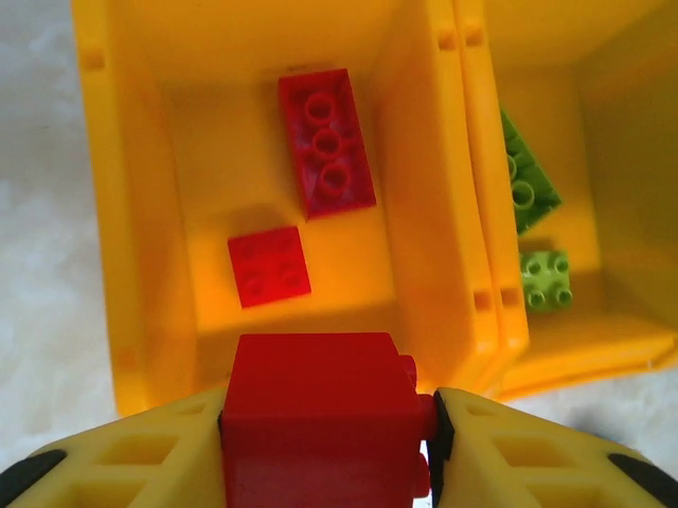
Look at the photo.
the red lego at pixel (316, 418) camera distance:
8 cm.
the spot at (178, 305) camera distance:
17 cm.
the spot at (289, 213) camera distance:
20 cm.
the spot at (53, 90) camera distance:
19 cm.
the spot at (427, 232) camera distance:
16 cm.
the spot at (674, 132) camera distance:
18 cm.
